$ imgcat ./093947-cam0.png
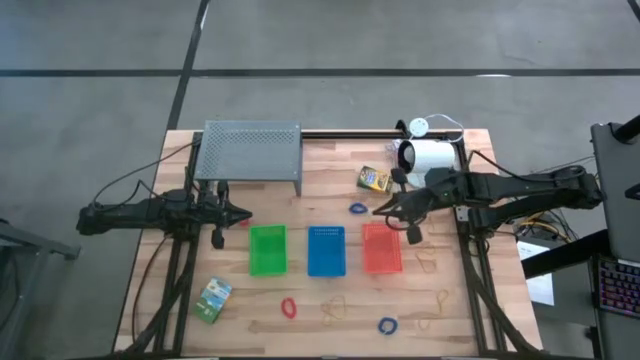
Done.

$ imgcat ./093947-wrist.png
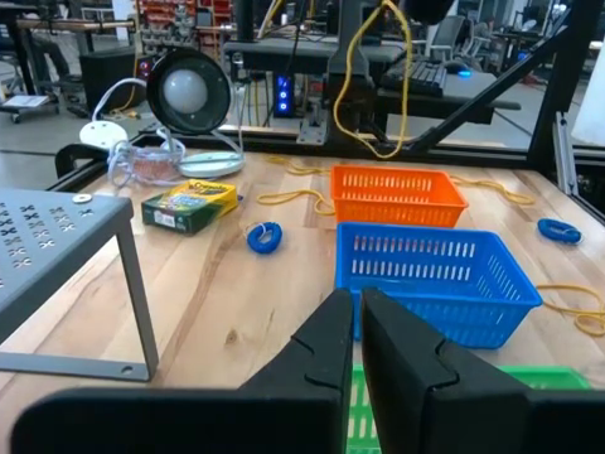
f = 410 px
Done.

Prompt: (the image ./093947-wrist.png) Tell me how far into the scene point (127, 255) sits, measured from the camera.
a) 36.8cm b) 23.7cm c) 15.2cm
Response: b)

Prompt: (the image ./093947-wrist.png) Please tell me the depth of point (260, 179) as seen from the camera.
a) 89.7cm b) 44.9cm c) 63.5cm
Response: c)

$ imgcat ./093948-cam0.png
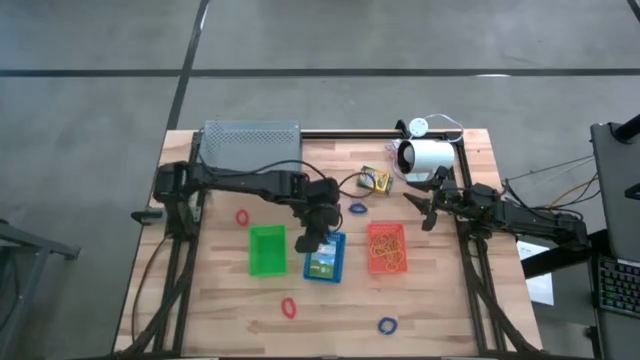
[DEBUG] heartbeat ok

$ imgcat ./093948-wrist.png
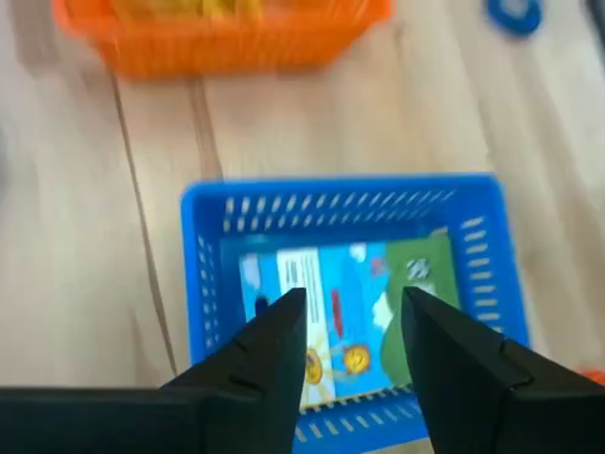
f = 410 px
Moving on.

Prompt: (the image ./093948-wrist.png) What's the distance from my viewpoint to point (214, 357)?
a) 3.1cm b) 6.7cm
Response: b)

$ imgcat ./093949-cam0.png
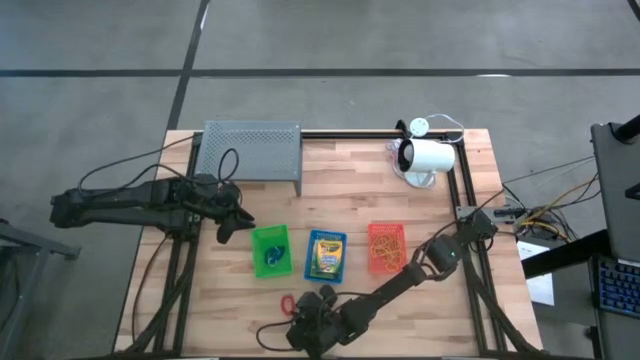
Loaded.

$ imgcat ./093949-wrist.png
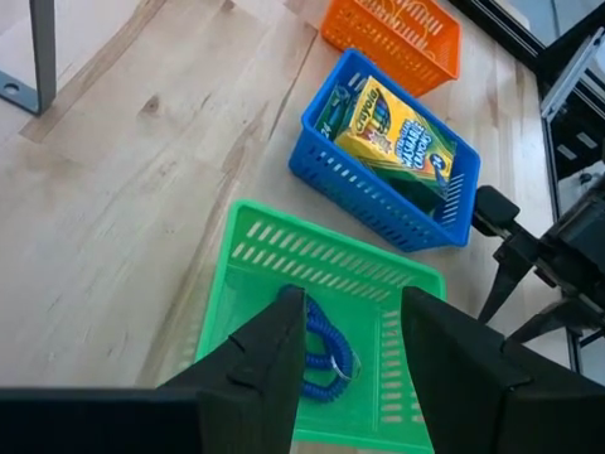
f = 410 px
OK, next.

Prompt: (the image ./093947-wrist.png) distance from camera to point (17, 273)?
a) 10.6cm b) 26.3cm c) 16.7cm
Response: c)

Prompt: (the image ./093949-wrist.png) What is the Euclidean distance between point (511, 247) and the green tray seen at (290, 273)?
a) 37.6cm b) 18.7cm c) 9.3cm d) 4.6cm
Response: b)

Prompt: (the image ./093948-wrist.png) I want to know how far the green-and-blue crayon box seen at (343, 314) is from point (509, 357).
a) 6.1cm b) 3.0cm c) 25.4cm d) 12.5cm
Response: d)

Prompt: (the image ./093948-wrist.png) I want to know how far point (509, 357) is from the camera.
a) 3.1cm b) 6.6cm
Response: b)

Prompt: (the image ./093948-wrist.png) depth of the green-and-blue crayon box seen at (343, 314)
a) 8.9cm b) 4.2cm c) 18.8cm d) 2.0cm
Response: c)

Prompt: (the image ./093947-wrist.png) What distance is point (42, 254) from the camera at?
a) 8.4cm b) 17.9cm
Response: b)

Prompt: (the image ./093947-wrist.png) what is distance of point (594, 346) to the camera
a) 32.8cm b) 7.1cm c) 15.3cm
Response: a)

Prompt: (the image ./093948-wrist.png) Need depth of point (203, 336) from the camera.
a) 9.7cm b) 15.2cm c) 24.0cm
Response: b)

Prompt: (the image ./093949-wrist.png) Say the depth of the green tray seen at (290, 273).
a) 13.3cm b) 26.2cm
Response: b)

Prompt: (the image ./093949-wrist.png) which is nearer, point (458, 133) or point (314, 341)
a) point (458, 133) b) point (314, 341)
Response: b)

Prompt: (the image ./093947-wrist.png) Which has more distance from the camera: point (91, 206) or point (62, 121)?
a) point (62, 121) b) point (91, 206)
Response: a)

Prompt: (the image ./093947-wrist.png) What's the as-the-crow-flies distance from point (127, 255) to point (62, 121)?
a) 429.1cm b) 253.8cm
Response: a)

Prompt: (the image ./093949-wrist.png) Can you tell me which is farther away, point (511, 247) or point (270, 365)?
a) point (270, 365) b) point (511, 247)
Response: b)

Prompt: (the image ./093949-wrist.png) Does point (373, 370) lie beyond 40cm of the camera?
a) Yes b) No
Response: b)

